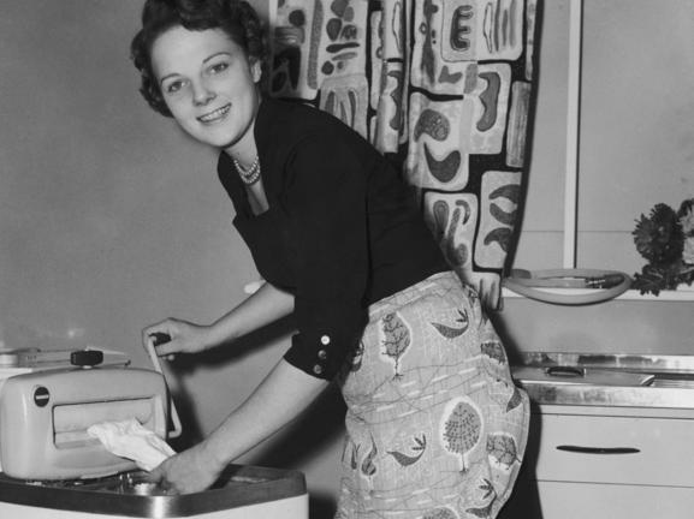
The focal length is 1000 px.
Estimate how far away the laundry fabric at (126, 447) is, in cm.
149.3
